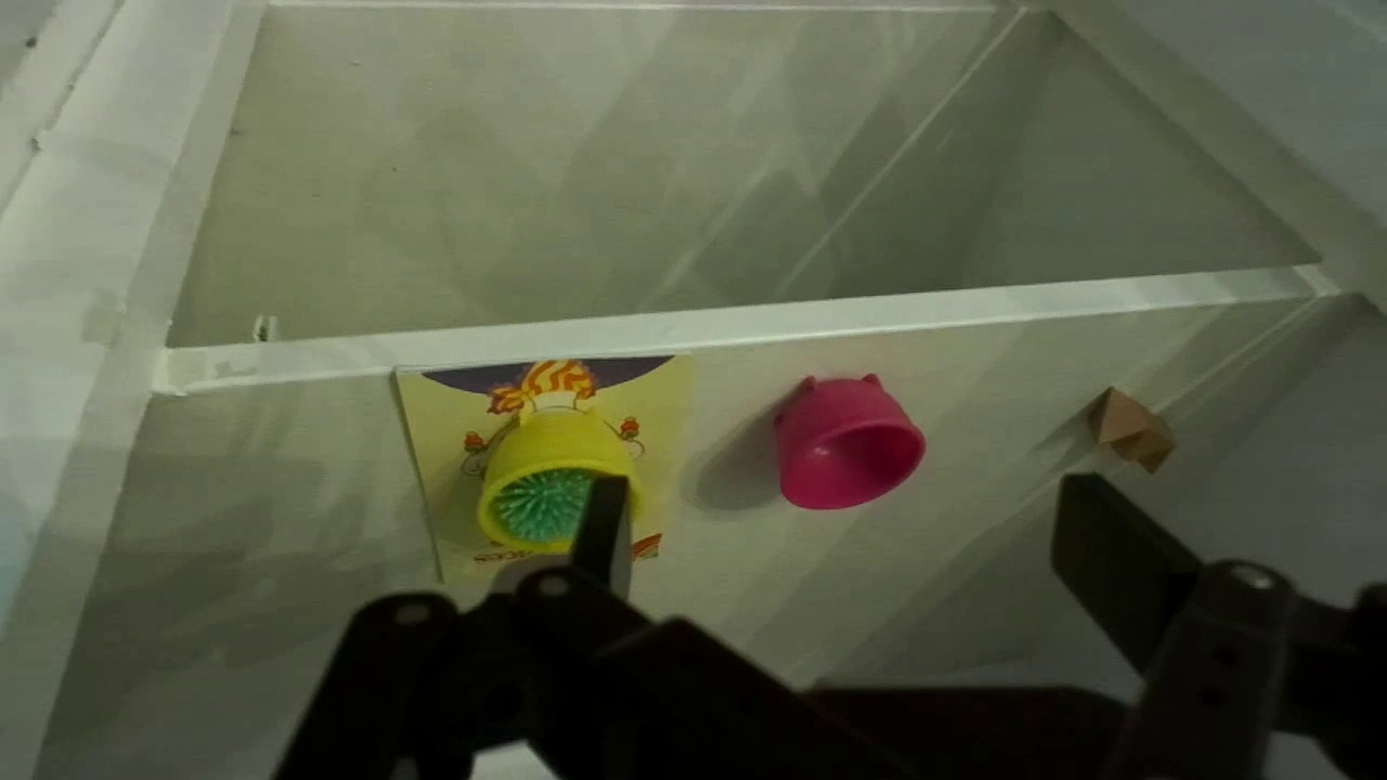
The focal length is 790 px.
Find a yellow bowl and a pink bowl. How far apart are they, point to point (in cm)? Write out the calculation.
Yellow bowl: pixel (560, 440), depth ~ 27.6 cm
Pink bowl: pixel (850, 437), depth ~ 32.2 cm
Gap in the image plane ~ 10.9 cm
Depth gap = 32.2 - 27.6 = 4.6 cm
Total distance = sqrt(gap in the image plane**2 + depth gap**2) = sqrt(10.9**2 + 4.6**2) = 11.8 cm
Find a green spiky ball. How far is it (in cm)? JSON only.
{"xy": [542, 502], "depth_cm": 28.3}
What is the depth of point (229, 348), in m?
0.26
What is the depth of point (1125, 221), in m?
0.51
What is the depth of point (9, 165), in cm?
26.1
